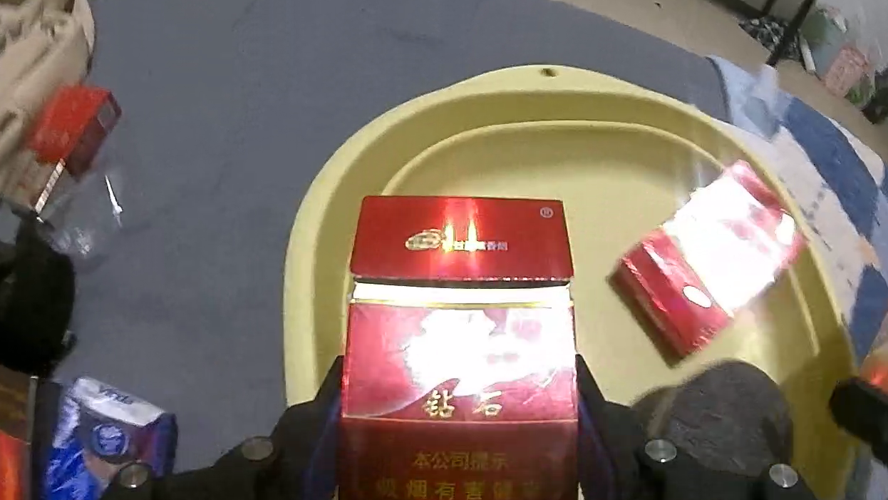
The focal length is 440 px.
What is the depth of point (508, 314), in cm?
9.5
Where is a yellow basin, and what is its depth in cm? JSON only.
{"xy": [346, 185], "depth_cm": 15.5}
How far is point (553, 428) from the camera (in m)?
0.086
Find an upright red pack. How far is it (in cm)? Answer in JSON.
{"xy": [457, 354], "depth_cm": 9.0}
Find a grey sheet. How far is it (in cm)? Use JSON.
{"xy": [232, 54], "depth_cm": 21.6}
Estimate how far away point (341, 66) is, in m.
0.218
